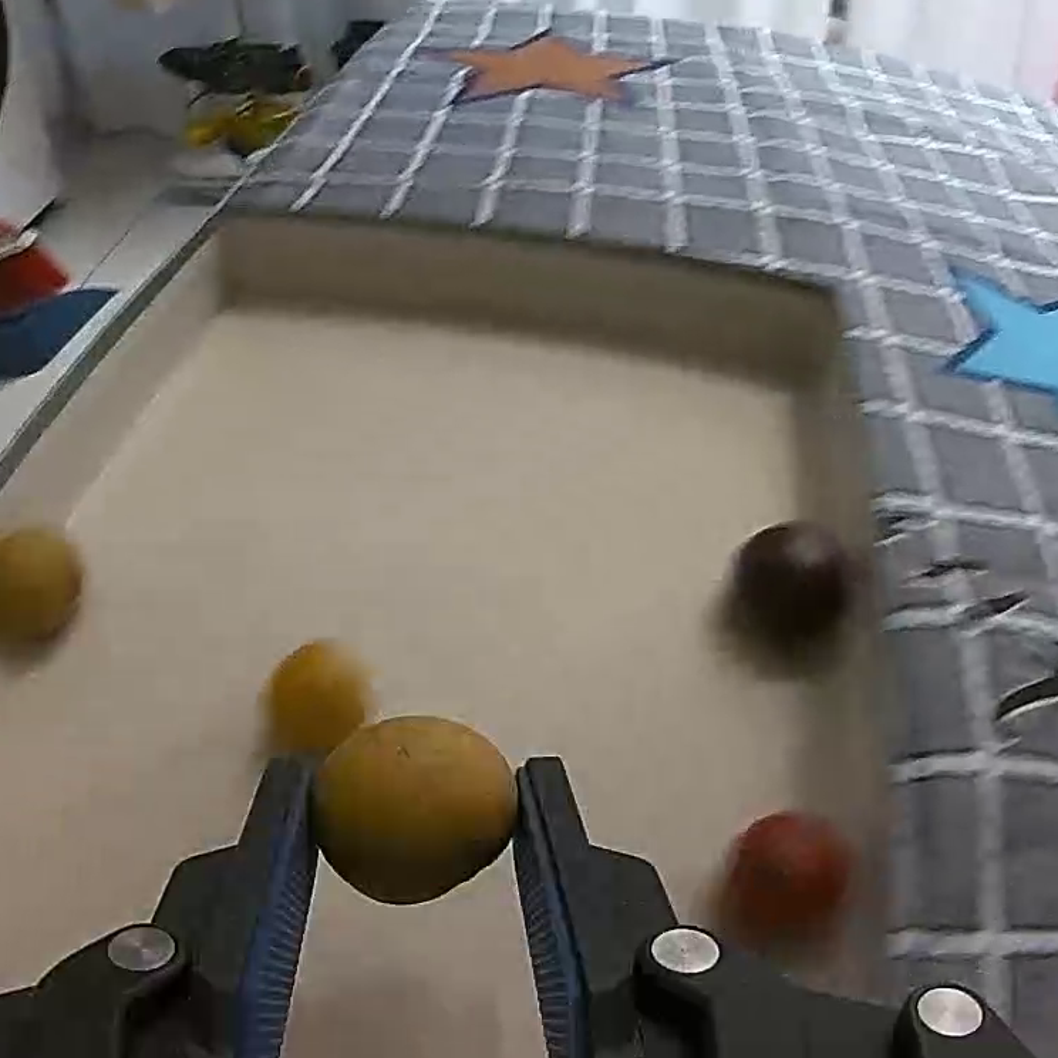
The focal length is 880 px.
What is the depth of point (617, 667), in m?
0.20
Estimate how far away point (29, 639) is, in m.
0.21
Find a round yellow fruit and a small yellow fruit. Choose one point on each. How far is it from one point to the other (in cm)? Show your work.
Round yellow fruit: pixel (418, 802), depth ≈ 10.6 cm
Small yellow fruit: pixel (31, 578), depth ≈ 19.6 cm
Gap across the image ≈ 9.5 cm
Depth gap = 19.6 - 10.6 = 9.0 cm
Total distance = √(gap across the image² + depth gap²) = √(9.5² + 9.0²) = 13.1 cm
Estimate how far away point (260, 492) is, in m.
0.24
